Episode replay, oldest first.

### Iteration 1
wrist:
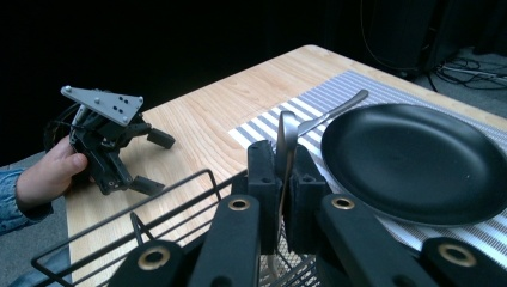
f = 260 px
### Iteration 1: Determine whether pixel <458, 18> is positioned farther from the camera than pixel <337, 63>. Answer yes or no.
yes

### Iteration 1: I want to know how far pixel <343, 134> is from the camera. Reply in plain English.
Pixel <343, 134> is at a depth of 37.7 centimetres.


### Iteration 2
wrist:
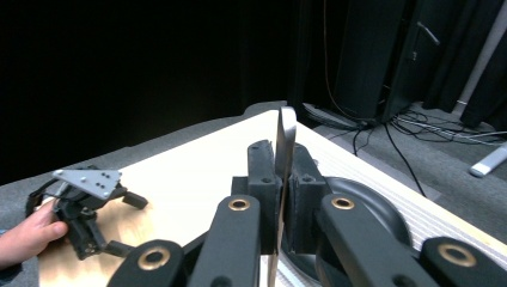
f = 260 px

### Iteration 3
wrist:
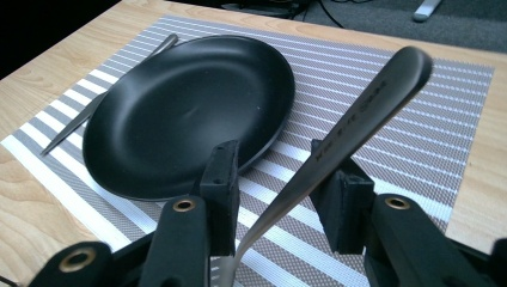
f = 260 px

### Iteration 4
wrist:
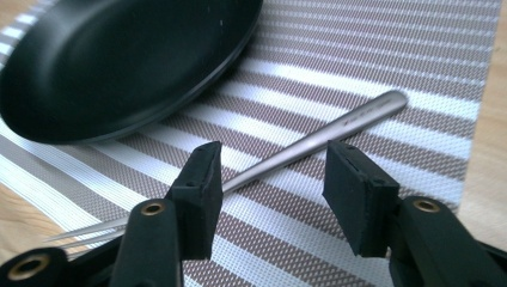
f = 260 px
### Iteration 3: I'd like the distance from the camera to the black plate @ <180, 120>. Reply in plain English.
Seen from the camera, the black plate @ <180, 120> lies at a depth of 26.3 centimetres.

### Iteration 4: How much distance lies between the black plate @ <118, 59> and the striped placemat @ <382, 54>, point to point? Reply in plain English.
The vector from the black plate @ <118, 59> to the striped placemat @ <382, 54> has a length of 19.1 centimetres.

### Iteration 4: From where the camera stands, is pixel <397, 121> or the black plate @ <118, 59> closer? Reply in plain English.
From the camera's viewpoint, the closer of pixel <397, 121> and the black plate @ <118, 59> is pixel <397, 121>.

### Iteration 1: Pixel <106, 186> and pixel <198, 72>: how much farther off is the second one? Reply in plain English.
From the camera, pixel <198, 72> is more distant than pixel <106, 186> by 108.5 centimetres.

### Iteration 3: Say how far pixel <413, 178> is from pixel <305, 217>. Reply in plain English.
A straight line from pixel <413, 178> to pixel <305, 217> would be 8.2 centimetres long.

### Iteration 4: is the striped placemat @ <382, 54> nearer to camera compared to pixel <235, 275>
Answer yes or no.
no

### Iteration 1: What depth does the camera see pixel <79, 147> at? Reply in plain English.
Measured from the camera, pixel <79, 147> is 31.8 centimetres away.

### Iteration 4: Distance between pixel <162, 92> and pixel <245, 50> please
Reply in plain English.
The vector from pixel <162, 92> to pixel <245, 50> has a length of 6.5 centimetres.

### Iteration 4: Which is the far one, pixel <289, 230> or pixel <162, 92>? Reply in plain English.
Given pixel <289, 230> and pixel <162, 92>, the farther one from the lens is pixel <162, 92>.

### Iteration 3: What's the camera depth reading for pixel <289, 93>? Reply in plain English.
The camera is separated from pixel <289, 93> by 22.8 centimetres.

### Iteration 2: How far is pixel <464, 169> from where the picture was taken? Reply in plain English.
The range from the camera to pixel <464, 169> is 141.6 centimetres.

